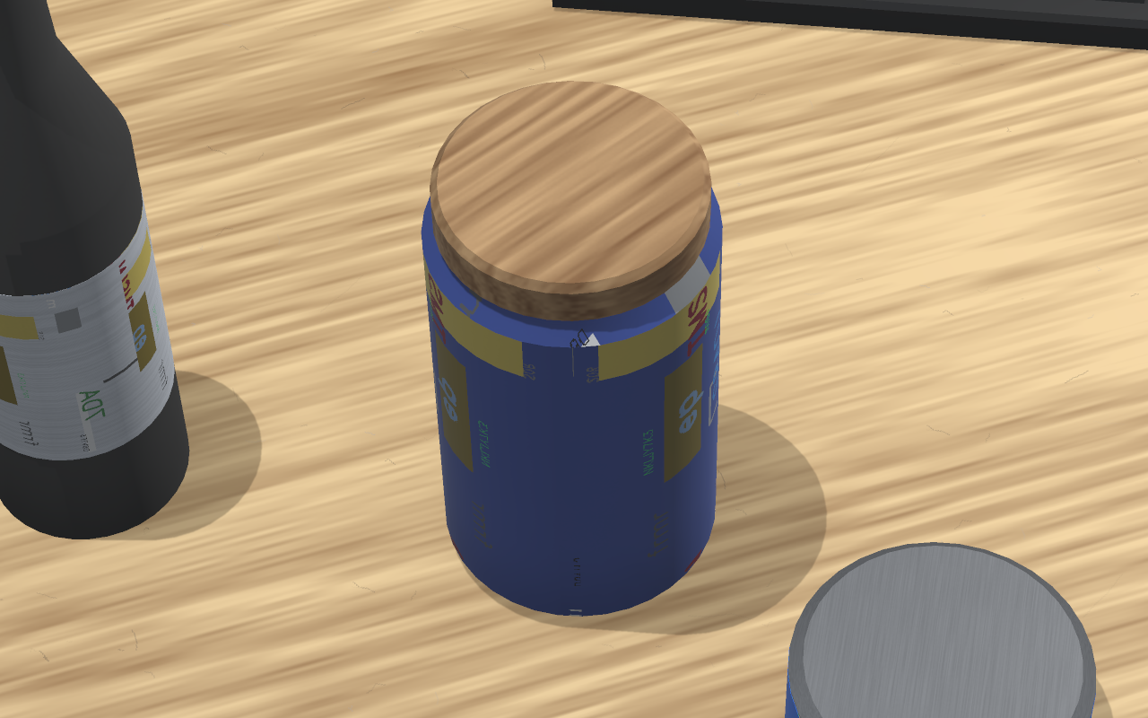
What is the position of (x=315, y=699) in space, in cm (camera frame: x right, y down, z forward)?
(-7.4, 9.8, 93.7)

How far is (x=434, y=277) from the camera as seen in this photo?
861 millimetres

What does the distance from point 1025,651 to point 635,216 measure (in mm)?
169

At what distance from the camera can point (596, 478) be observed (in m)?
0.89

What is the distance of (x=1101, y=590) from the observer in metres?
0.95

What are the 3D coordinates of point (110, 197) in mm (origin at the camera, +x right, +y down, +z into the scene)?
(-124, -43, 873)

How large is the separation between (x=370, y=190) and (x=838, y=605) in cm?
23.5

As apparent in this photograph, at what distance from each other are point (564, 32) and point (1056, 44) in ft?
0.54

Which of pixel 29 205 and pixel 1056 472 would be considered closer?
pixel 29 205

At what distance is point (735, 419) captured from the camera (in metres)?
1.00

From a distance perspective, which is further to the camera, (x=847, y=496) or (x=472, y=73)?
(x=472, y=73)

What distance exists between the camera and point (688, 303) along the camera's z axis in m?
0.85

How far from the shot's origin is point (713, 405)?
0.91 m

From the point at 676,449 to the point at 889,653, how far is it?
8.1cm

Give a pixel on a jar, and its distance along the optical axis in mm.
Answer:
[575, 345], 846 mm

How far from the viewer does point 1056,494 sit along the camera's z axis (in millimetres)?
976

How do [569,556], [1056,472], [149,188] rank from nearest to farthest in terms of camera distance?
1. [569,556]
2. [1056,472]
3. [149,188]

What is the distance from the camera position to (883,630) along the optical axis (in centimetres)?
90.6
